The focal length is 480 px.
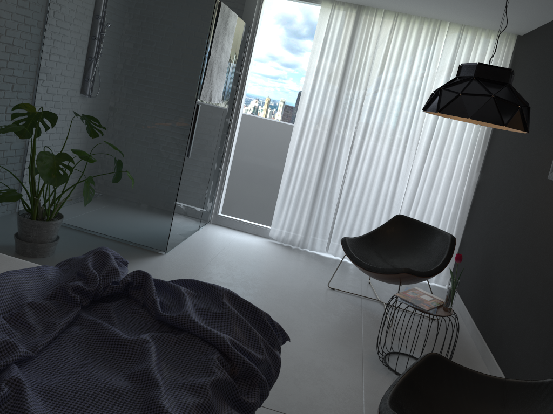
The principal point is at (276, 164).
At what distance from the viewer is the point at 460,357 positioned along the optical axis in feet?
10.8

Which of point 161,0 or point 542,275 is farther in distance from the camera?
point 161,0

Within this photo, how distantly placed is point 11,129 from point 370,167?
3.10 metres

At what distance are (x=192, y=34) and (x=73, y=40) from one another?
102 centimetres

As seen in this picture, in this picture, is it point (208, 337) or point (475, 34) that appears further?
point (475, 34)

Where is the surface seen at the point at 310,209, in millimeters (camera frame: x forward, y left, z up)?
(4853, -343, -458)

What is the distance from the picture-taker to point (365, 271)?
3.65 metres

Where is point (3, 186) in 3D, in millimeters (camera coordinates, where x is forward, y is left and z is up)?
(3922, 2245, -184)

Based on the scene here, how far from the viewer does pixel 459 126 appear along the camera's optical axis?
180 inches

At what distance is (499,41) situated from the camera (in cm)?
440

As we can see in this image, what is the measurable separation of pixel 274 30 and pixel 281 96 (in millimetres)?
672

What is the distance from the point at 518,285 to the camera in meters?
3.06

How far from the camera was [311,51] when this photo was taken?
4709 millimetres

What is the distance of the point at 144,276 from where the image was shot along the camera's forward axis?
1935 millimetres

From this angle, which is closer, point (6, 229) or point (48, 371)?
point (48, 371)

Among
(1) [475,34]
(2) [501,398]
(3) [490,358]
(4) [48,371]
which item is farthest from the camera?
(1) [475,34]

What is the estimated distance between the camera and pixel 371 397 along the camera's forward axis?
2.57 metres

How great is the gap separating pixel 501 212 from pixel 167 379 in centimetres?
307

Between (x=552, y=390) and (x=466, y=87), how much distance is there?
150 centimetres

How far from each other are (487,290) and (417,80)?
2.04 meters

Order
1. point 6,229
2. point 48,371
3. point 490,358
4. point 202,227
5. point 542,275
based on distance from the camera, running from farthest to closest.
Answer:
point 202,227 → point 6,229 → point 490,358 → point 542,275 → point 48,371

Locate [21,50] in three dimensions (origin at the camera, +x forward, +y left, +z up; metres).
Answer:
(3.76, 2.01, 0.90)

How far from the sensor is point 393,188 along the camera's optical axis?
468 cm
